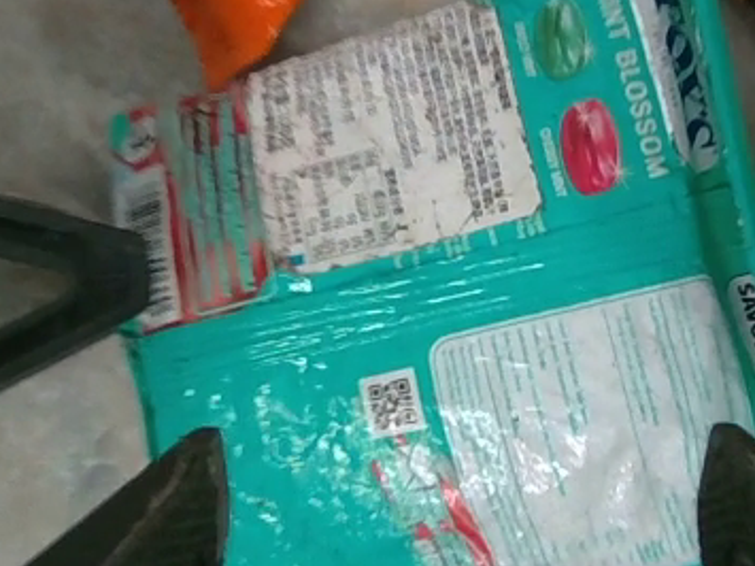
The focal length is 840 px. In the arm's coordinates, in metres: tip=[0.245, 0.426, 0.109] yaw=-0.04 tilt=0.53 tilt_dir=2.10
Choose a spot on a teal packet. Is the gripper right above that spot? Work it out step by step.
Teal packet: at (466, 309)
Going straight down, the gripper lands at: (567, 347)
Offset right in the picture ≈ -0.020 m
Offset up in the picture ≈ 0.006 m
Picture right, in the arm's axes = (cos(yaw), sin(yaw)) = (cos(-0.04), sin(-0.04)) = (0.999, -0.040)
Picture up, in the arm's axes = (-sin(yaw), cos(yaw)) = (0.040, 0.999)
Move = offset right × picture right + offset up × picture up = -0.020 × (0.999, -0.040) + 0.006 × (0.040, 0.999) = (-0.020, 0.007) m
New position = tip + move = (0.245, 0.426) + (-0.020, 0.007) = (0.225, 0.433) m
Distance to move = √((-0.020)² + 0.007²) = 0.021 m
Lined up (within 0.02 m)? 0.021 ≥ 0.02, so no
